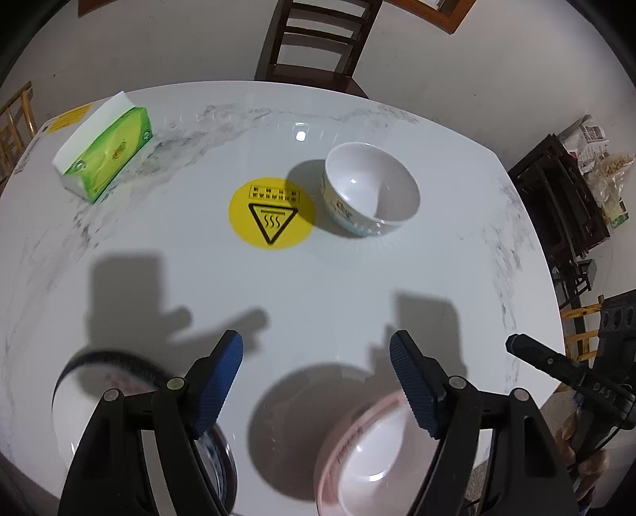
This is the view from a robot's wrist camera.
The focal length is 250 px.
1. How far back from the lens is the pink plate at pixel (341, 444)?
5.0 in.
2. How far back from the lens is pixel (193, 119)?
11.5 in.
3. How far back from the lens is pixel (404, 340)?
4.0 in.
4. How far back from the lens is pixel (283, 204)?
10.8 in.
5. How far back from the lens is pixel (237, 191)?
10.4 in.
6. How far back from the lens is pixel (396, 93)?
36.5 in.
